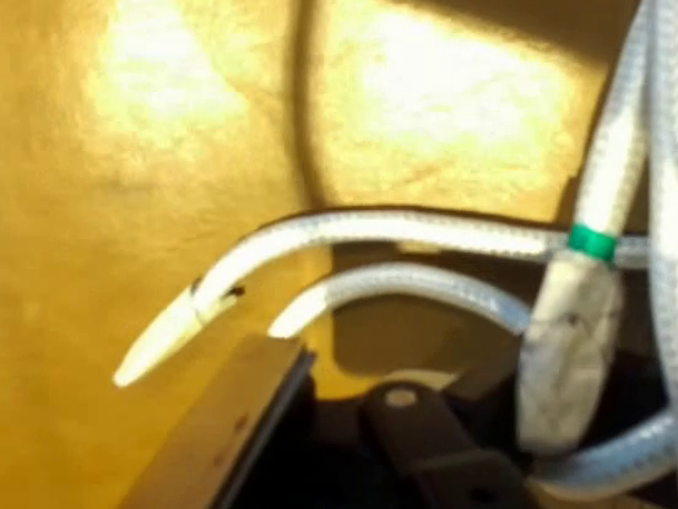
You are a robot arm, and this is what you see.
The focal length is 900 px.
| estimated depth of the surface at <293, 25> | 17 centimeters |
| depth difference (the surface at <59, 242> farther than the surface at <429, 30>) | 4 centimeters |
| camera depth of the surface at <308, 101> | 17 centimeters |
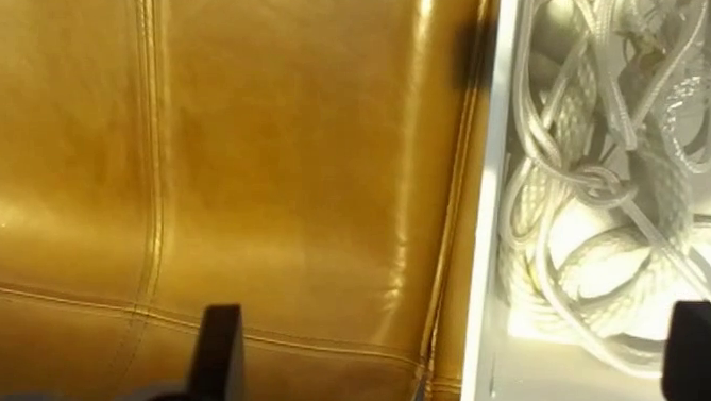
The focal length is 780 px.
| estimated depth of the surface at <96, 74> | 52 centimeters |
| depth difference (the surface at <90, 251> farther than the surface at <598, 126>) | 12 centimeters |
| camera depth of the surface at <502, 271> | 48 centimeters |
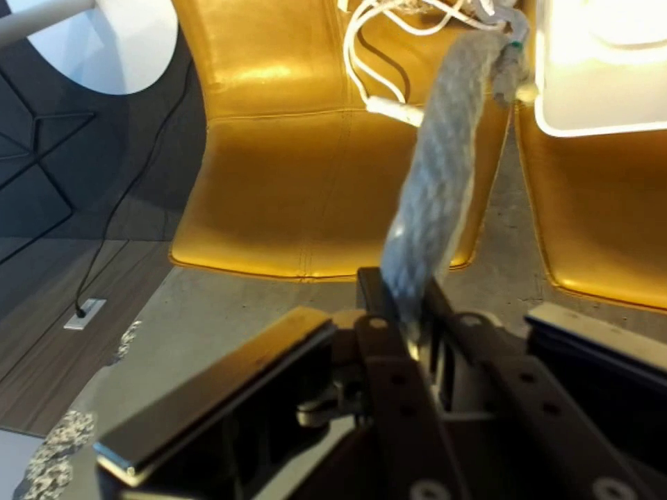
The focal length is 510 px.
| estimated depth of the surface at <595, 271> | 48 centimeters |
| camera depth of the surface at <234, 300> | 69 centimeters |
